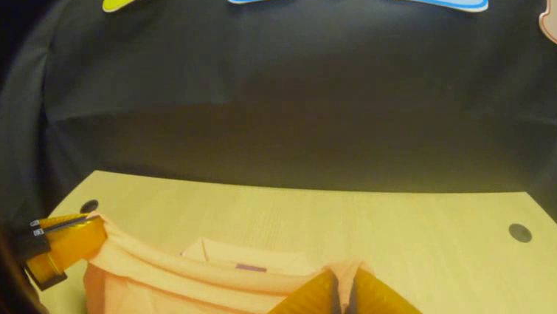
How far off is the bench near (x=459, y=270) from whoever took this picture? Reply in plain English.

Estimated at 18.8 centimeters.

Tell me how far into the scene the spot at pixel (x=483, y=120) sits, measured from the camera. Reply in plain English.

24.2 centimeters from the camera.

Say how far the spot at pixel (x=268, y=245) is from the bench near (x=459, y=270). Reply in plain English.

Approximately 24.4 centimeters.

If I'm looking through this camera, how far away is the spot at pixel (x=239, y=243)? Reply in plain English.

Approximately 28.2 centimeters.

Report the point-to-point distance between the spot at pixel (x=419, y=83) and the spot at pixel (x=426, y=275). Reply in plain English.

Approximately 27.3 centimeters.

Depth to the spot at pixel (x=419, y=83), please. Reply in plain English.

Somewhere near 24.9 centimeters.

Would you say the spot at pixel (x=426, y=275) is behind the spot at pixel (x=231, y=55), depth-wise, from the camera's view?

No.

